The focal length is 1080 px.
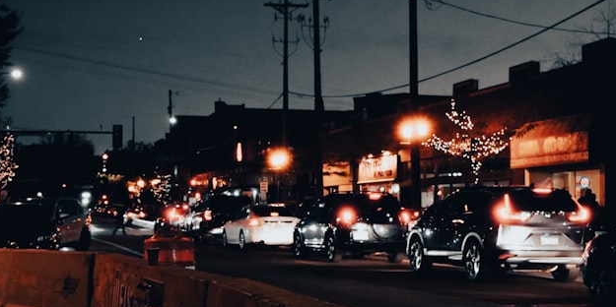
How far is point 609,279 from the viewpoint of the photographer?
45.7ft

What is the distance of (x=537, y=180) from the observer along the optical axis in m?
36.5

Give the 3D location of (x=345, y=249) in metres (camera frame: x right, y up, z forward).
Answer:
(0.87, -2.23, 25.11)

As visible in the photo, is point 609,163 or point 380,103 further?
point 380,103

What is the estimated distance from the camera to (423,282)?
61.8 feet

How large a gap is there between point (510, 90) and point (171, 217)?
14.9 meters

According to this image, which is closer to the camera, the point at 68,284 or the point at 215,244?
the point at 68,284

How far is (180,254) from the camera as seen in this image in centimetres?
1244

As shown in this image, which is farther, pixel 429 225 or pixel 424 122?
pixel 424 122

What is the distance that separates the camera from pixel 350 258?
27.4 metres

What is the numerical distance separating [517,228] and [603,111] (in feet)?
50.1

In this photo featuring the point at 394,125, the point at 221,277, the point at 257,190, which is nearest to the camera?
the point at 221,277

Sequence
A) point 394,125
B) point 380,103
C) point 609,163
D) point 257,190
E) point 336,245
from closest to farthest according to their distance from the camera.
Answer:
point 336,245, point 609,163, point 394,125, point 380,103, point 257,190

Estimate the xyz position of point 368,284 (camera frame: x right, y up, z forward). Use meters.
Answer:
(1.02, -2.24, 18.34)

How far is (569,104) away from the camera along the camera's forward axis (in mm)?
34639

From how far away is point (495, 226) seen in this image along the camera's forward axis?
1851 cm

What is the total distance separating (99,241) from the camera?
38.9 metres

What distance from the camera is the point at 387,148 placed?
48.2 metres

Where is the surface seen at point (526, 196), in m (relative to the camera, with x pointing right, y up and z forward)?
(3.80, -0.74, 18.75)

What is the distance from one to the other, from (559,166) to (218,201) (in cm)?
1157

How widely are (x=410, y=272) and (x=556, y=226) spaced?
14.2 feet

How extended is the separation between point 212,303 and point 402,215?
19.3 m

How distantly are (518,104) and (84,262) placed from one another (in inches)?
1100
